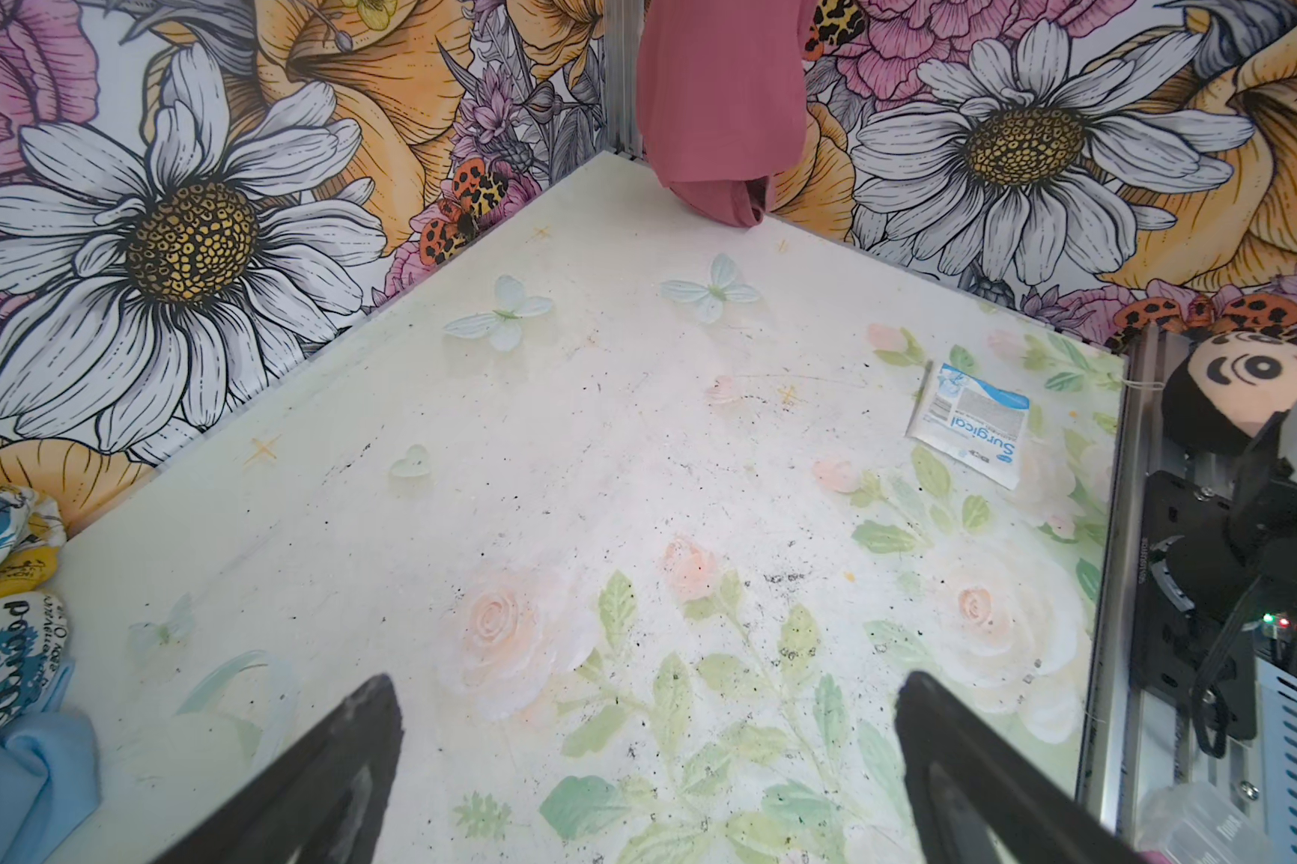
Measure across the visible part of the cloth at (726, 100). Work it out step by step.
Real size ≈ 18.3 cm
Endpoints: (636, 90), (804, 109)
Apparent size = √((804 − 636)² + (109 − 90)²) = 169 px
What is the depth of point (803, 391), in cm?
50.8
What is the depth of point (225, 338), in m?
0.465
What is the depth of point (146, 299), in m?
0.404
